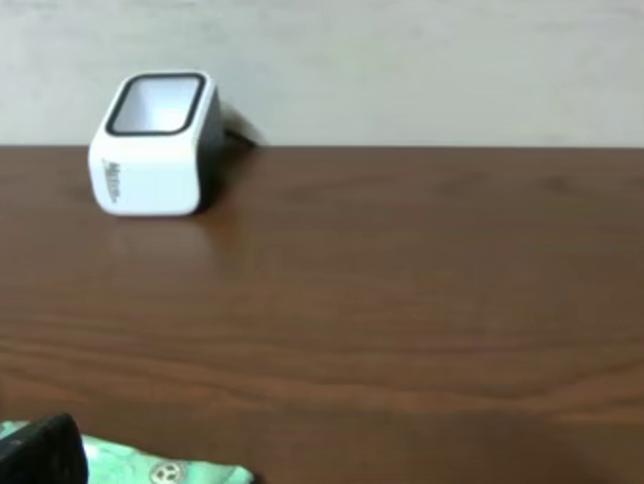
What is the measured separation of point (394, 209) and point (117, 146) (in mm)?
219

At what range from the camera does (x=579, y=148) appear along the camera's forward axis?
56.5 cm

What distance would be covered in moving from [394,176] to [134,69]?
27.4cm

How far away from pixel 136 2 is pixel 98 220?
209 millimetres

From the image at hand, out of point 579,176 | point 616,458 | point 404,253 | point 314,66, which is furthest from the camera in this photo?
point 314,66

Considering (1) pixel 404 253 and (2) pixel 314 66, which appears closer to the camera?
(1) pixel 404 253

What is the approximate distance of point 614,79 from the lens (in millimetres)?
525

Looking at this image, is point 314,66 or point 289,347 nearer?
point 289,347

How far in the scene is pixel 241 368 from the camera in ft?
1.172

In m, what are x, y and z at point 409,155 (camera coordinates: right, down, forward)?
(0.085, -0.081, 0.583)

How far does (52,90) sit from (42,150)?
64 millimetres

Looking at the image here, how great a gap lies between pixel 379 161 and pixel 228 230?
0.542 feet

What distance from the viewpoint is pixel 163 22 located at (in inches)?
23.02

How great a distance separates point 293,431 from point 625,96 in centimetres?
42.5

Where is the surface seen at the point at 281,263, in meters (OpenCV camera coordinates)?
(-0.027, 0.015, 0.447)

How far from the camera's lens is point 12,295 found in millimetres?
443

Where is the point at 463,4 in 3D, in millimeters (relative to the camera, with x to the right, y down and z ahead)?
(123, -204, 522)

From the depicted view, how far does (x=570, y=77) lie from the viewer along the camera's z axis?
0.533m

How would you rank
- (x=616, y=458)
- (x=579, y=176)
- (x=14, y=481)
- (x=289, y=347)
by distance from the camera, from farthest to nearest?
(x=579, y=176) → (x=289, y=347) → (x=616, y=458) → (x=14, y=481)

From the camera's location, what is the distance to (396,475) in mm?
285

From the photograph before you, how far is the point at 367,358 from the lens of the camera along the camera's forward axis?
0.354 m

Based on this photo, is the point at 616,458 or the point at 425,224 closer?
the point at 616,458

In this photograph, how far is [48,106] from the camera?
2.144ft
